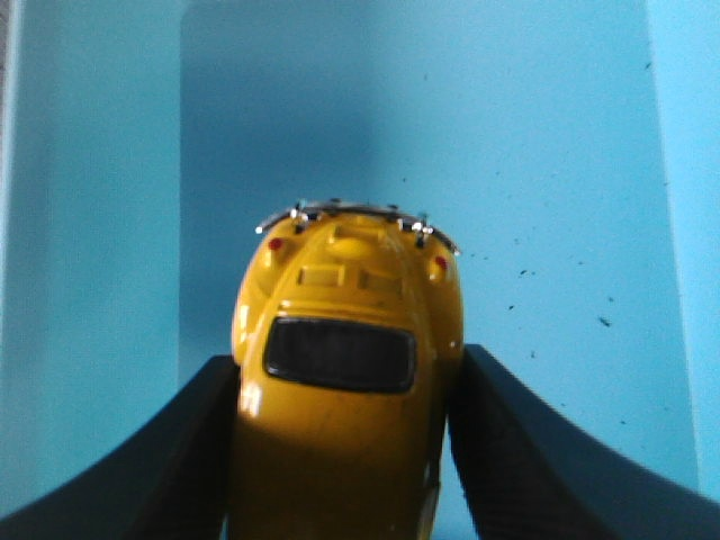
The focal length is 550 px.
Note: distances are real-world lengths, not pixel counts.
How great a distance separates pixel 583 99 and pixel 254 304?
0.21m

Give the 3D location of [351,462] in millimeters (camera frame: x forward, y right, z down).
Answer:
(87, -1, 34)

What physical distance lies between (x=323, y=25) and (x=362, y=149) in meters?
0.07

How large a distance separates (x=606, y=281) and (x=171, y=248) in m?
0.20

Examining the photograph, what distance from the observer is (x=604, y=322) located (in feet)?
0.80

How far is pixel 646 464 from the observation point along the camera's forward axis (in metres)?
0.23

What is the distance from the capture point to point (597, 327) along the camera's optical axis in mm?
241

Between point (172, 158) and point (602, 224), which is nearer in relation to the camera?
point (602, 224)

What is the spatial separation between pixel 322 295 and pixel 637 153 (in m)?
0.21

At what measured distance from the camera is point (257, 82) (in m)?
0.28

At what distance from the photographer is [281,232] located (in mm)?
105

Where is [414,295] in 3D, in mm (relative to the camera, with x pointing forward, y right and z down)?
(99, 10, 9)

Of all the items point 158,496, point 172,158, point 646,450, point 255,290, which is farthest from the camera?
point 172,158

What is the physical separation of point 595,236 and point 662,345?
0.05 meters

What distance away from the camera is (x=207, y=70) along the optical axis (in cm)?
27.8

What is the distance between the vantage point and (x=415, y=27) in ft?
0.88

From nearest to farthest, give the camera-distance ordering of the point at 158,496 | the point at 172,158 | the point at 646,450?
the point at 158,496
the point at 646,450
the point at 172,158

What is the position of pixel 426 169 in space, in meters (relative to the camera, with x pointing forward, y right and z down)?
(0.260, 0.031, -0.036)

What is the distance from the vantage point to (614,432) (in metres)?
0.24

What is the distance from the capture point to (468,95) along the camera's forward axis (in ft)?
0.86

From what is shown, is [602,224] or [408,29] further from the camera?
[408,29]

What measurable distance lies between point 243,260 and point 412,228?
0.382ft

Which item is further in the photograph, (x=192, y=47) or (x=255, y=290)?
(x=192, y=47)
